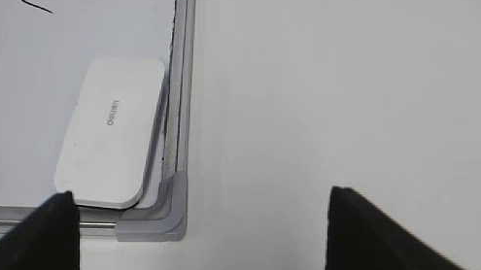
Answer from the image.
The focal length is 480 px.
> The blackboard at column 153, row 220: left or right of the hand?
Left, as far as I can tell.
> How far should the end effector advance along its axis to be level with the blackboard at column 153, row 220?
Roughly 0.175m.
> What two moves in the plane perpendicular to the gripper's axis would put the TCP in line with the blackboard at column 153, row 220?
It's 0.031m to the left and 0.126m down in the gripper's frame.
